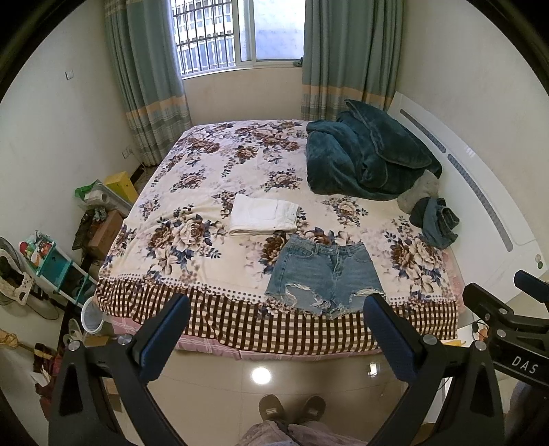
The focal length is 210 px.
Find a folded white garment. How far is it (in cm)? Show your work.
Pixel: (262, 218)
Edge pixels: (231, 213), (296, 220)
Apparent size = sqrt((296 - 231)^2 + (220 - 213)^2) = 65 px
Actual size: about 24.8 cm
Depth = focal length * actual size / apparent size = 210 * 24.8 / 65 = 80.1 cm
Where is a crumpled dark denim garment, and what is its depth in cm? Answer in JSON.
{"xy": [435, 221], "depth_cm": 71.6}
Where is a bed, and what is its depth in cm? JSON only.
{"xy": [206, 212], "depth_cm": 82.0}
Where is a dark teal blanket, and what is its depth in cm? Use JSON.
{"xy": [363, 161], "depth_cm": 82.4}
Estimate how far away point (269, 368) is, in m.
0.775
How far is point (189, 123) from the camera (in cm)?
155.9
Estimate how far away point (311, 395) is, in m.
0.691
